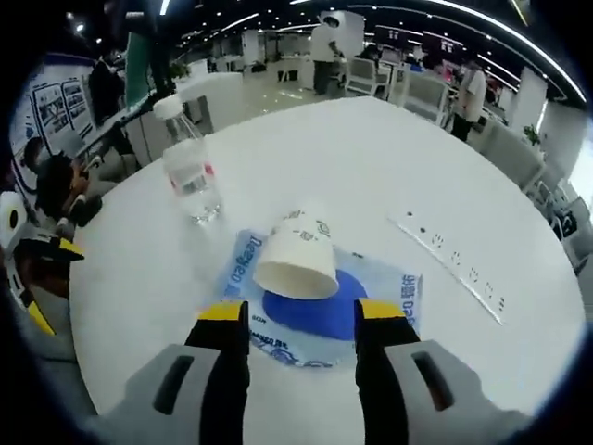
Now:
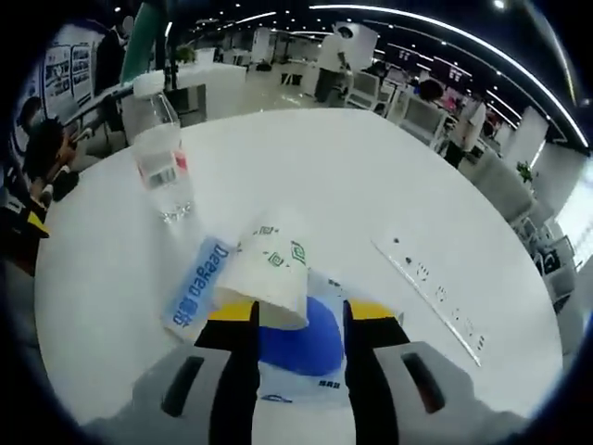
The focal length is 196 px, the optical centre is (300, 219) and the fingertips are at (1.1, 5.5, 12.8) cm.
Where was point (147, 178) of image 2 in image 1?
[180, 187]
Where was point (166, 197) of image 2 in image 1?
[197, 202]
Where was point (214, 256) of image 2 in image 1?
[250, 245]
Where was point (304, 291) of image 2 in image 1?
[332, 263]
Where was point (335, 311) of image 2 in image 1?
[361, 279]
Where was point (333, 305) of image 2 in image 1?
[358, 275]
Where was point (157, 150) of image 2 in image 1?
[187, 162]
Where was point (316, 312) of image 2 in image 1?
[343, 282]
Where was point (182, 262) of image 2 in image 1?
[221, 256]
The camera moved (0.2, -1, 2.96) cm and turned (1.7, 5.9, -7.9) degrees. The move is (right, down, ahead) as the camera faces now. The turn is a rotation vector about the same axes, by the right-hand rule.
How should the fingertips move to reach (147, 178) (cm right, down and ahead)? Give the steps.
In image 1: (180, 187)
Lens distortion: too large to triangulate
Depth by eye ≈ 14.6 cm
Right of the camera ≈ -14.9 cm
Down from the camera ≈ -4.0 cm
Offset = (right, down, depth) - fingertips = (-14.9, -4.0, 14.6) - (1.1, 5.5, 12.8) = (-16.0, -9.5, 1.8) cm
Is that point where the fingertips would close? no
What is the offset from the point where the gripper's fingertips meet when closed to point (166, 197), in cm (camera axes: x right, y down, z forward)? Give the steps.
In image 1: (197, 202)
Lens distortion: too large to triangulate
Depth by eye ≈ 17.5 cm
Right of the camera ≈ -14.4 cm
Down from the camera ≈ -2.4 cm
Offset = (right, down, depth) - fingertips = (-14.4, -2.4, 17.5) - (1.1, 5.5, 12.8) = (-15.5, -7.9, 4.7) cm
Is that point where the fingertips would close? no
